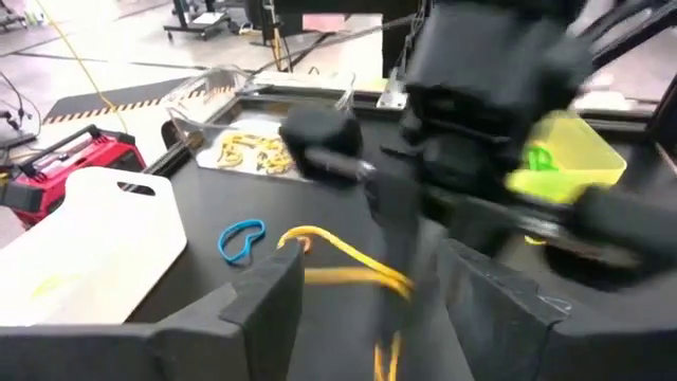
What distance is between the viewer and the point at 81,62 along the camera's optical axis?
11.001 ft

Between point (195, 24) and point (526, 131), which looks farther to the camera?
point (195, 24)

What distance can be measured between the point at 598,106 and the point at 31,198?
5.807 ft

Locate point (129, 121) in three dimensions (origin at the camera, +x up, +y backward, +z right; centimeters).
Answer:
(53.6, -251.5, -156.9)

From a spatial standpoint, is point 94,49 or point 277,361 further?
point 94,49

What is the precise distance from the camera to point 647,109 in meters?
0.558

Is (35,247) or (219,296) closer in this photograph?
(219,296)

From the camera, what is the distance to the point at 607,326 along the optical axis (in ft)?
0.184

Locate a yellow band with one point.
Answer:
[344,264]

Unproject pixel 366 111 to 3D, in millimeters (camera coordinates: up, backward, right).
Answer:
(152, -637, 46)

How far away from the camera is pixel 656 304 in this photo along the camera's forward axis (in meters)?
0.317

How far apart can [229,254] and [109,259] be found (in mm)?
121

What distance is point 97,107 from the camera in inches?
107.46

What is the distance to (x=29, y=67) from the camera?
353.1 centimetres

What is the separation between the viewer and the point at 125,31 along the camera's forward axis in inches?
176.54

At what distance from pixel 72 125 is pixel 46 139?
20.6 cm

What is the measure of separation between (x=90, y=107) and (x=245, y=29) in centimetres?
214.5

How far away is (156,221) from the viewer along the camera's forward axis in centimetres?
34.6
